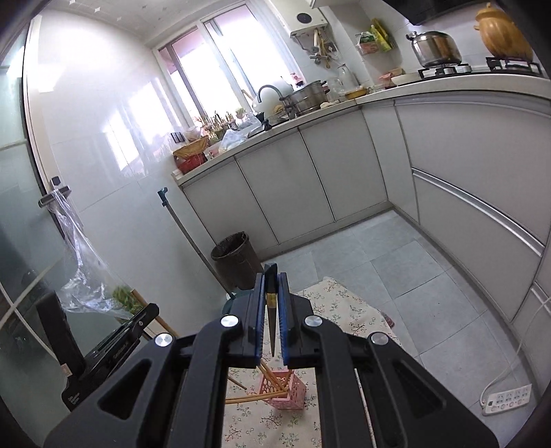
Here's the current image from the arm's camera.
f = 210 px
Compute the depth of the basket at x=284, y=391 in camera coordinates. A rough figure will do. Don't use digits.
thirty-six centimetres

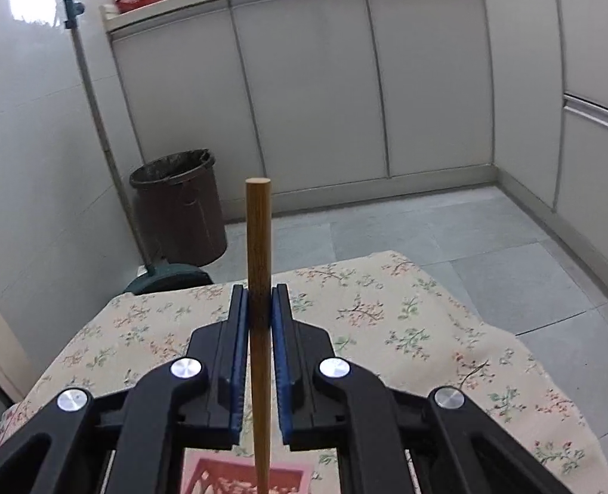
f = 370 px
Compute the depth of the flowered worktop at x=416, y=326 in camera coordinates. A rough figure will do. Don't use digits.
forty centimetres

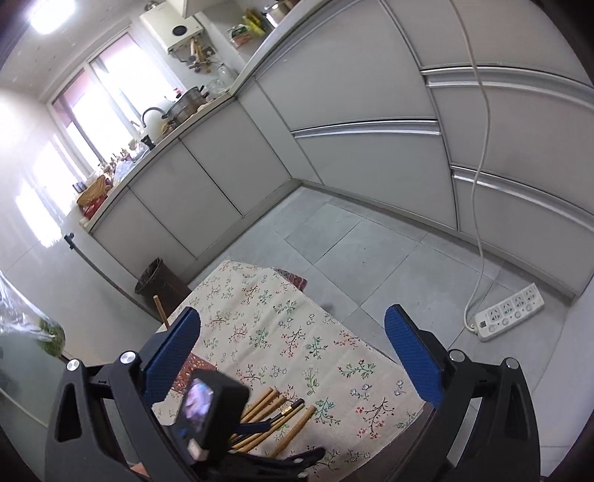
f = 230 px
Compute the depth of the chopstick at x=160, y=312 in camera coordinates. A rough figure will do. Don't use digits.
thirty-five centimetres

